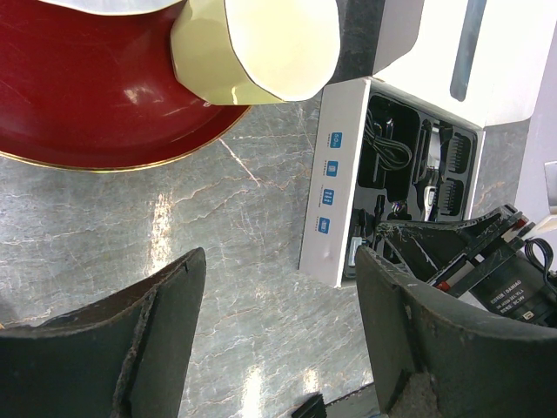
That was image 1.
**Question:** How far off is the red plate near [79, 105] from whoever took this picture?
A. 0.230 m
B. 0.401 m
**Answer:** A. 0.230 m

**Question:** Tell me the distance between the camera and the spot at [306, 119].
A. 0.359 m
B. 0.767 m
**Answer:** A. 0.359 m

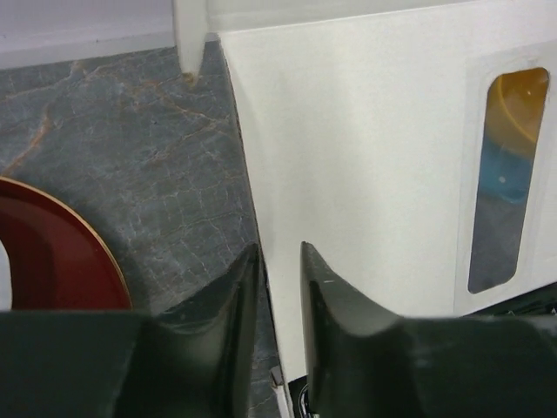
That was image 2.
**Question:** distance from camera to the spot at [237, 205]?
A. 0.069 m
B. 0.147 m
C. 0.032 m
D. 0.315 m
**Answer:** D. 0.315 m

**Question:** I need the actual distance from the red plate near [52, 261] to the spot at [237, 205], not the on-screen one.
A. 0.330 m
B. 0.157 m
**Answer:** B. 0.157 m

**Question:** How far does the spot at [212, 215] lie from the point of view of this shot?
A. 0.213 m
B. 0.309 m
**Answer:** B. 0.309 m

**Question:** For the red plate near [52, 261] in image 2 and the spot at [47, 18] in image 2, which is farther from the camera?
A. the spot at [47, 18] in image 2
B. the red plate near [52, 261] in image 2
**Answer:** A. the spot at [47, 18] in image 2

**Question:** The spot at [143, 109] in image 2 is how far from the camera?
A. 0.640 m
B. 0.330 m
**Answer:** B. 0.330 m

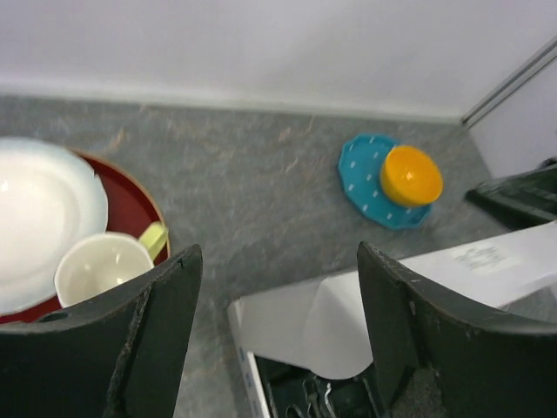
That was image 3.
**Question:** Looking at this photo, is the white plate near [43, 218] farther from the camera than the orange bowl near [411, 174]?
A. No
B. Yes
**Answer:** A. No

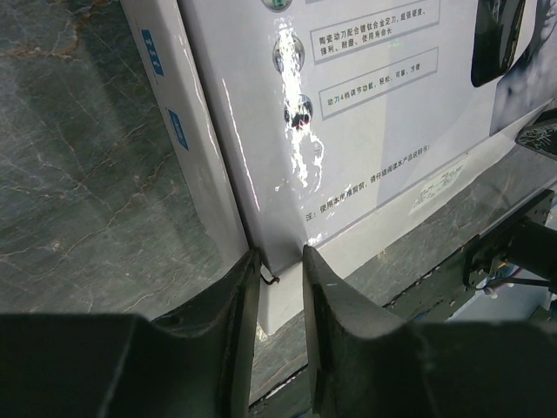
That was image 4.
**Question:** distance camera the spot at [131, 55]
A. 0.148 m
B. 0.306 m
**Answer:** A. 0.148 m

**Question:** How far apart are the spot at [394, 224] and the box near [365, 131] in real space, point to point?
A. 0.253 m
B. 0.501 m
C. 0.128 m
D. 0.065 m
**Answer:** D. 0.065 m

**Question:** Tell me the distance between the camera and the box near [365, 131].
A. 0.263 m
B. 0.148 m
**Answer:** B. 0.148 m

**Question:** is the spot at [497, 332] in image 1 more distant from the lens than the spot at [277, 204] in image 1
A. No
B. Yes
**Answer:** A. No

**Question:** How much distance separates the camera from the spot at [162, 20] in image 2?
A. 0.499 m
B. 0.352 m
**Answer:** B. 0.352 m

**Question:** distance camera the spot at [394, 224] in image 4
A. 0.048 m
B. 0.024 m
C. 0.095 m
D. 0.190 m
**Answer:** D. 0.190 m

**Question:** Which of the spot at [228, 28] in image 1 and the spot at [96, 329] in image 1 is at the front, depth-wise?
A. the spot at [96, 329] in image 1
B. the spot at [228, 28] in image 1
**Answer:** A. the spot at [96, 329] in image 1

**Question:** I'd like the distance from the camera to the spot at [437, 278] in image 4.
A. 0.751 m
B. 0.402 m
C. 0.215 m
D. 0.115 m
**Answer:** B. 0.402 m

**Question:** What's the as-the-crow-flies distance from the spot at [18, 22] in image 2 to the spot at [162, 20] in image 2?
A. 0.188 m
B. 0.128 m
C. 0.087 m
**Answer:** B. 0.128 m

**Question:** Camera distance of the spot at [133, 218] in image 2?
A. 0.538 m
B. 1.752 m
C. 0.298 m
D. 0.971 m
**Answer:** C. 0.298 m

